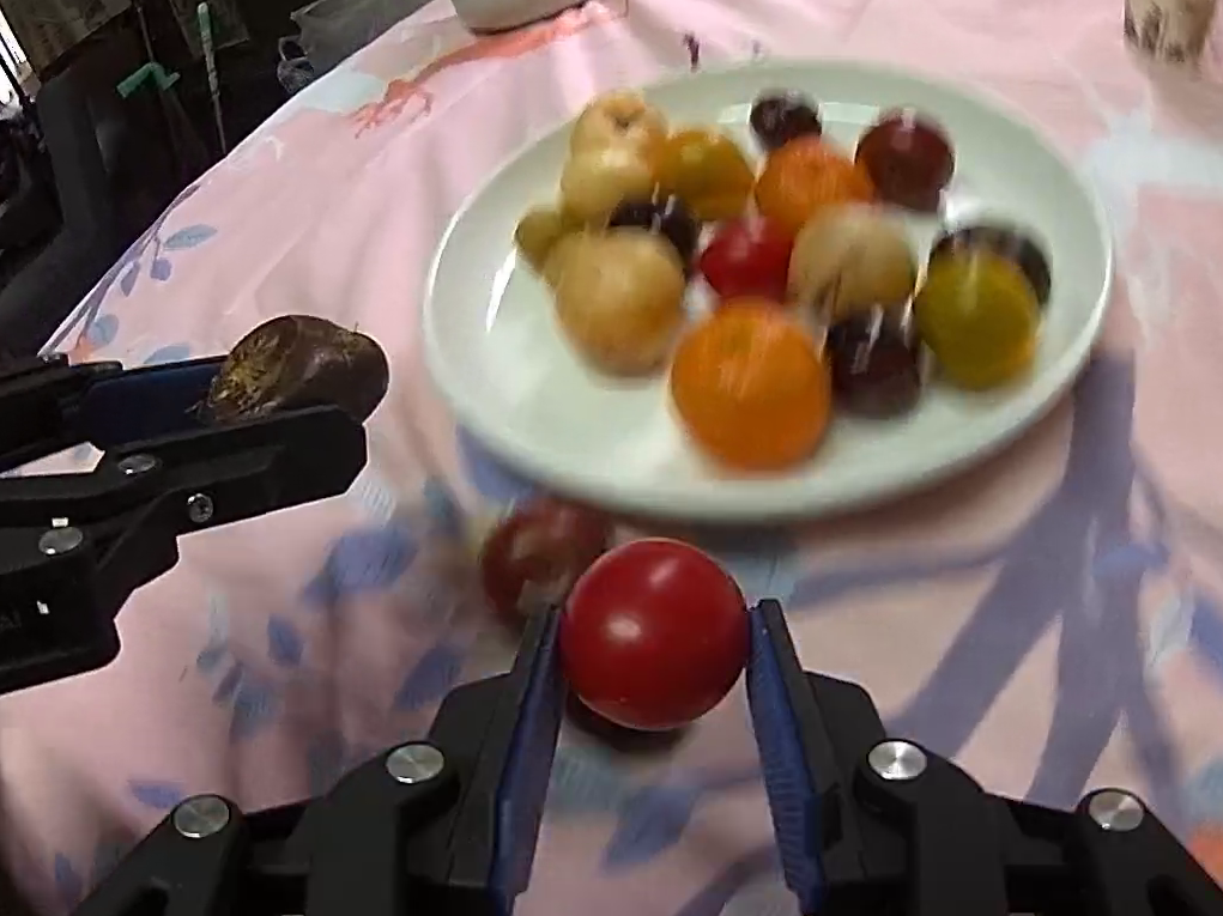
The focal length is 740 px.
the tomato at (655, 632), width Approx. 30 mm.
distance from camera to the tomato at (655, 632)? Approx. 108 mm.
